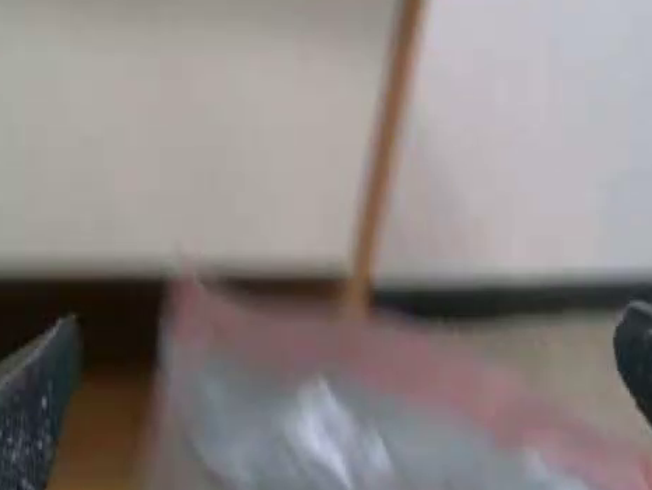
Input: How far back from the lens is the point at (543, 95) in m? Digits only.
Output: 0.670
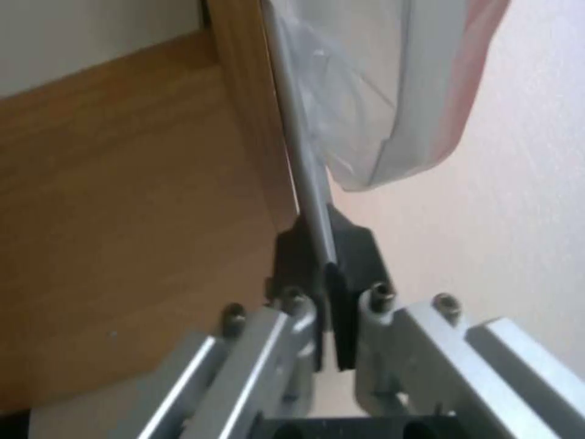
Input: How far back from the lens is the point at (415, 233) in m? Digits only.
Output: 0.372
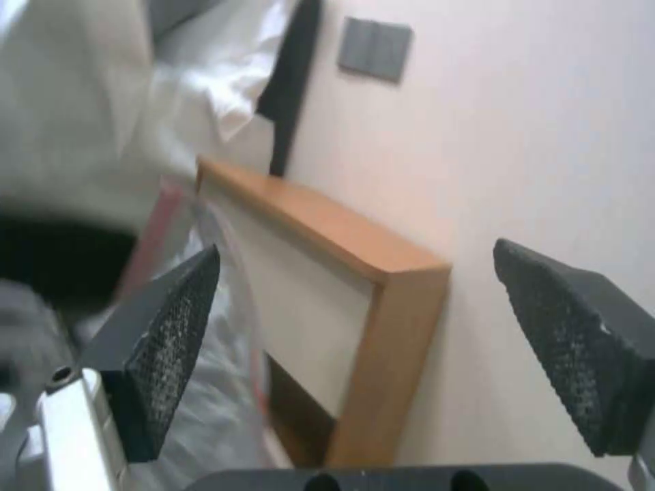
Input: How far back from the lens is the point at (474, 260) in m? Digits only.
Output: 0.629
